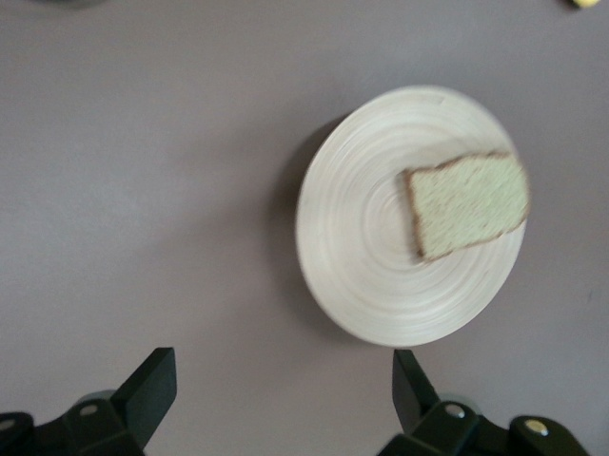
(1) How far from the camera would you say the slice is in inches? A rough figure will do.
Solution: 18
(2) What length does the slice have in inches? A rough figure will do.
Solution: 6
(3) depth from camera for the plate
[inches] A rough figure will do.
Solution: 18
(4) Looking at the slice, how wide is it in inches? A rough figure will do.
Solution: 4
